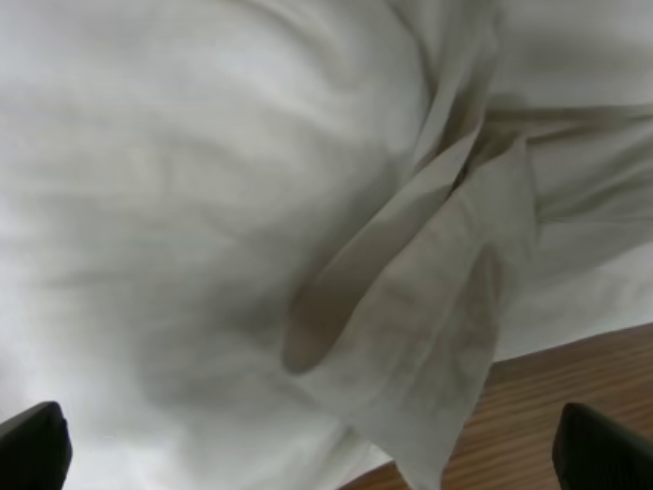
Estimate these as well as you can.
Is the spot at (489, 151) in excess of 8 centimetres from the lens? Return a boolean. true
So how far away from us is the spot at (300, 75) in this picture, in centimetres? The camera is 12.6 centimetres from the spot at (300, 75).
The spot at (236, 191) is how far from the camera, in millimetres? Approximately 128 millimetres.
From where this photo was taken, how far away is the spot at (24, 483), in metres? About 0.080 metres.
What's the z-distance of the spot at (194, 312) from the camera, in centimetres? About 12.9 centimetres.
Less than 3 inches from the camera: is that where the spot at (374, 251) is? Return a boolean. false
